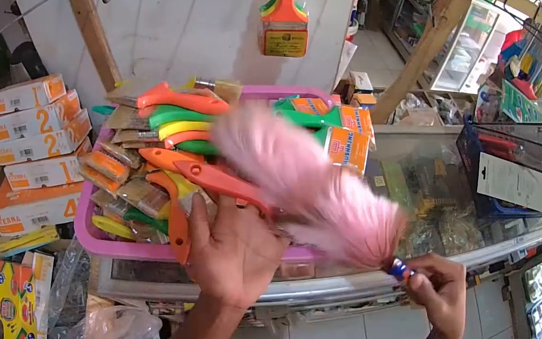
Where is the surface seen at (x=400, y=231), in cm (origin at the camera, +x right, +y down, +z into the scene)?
(15.2, 7.2, 31.7)

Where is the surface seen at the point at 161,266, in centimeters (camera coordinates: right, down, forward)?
(-19.0, 17.1, 47.3)

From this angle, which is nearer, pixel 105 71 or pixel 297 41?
pixel 297 41

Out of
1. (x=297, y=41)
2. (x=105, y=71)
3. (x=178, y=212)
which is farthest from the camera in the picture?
(x=105, y=71)

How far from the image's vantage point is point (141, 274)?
0.460 m

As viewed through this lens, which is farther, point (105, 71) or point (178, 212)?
point (105, 71)

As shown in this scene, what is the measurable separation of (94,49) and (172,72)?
18.4cm

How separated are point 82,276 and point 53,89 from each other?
0.401 metres

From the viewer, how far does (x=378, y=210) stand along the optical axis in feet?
0.972

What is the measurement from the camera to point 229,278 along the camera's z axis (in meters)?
0.283

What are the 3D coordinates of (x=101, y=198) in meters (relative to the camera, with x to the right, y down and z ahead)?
(-0.242, 0.043, 0.371)

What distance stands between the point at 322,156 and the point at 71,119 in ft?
1.815

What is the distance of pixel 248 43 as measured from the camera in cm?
55.2

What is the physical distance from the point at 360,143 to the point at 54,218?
60.9 cm

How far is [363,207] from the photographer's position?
29.0 cm

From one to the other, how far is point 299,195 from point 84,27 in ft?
1.695

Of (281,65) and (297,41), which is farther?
(281,65)

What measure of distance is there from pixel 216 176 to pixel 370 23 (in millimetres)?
3303

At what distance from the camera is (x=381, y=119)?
74.9 cm

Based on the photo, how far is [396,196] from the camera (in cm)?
75.0

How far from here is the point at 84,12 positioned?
0.416 meters

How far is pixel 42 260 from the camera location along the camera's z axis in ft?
1.539

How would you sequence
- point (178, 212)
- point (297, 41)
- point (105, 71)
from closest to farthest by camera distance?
point (178, 212) → point (297, 41) → point (105, 71)
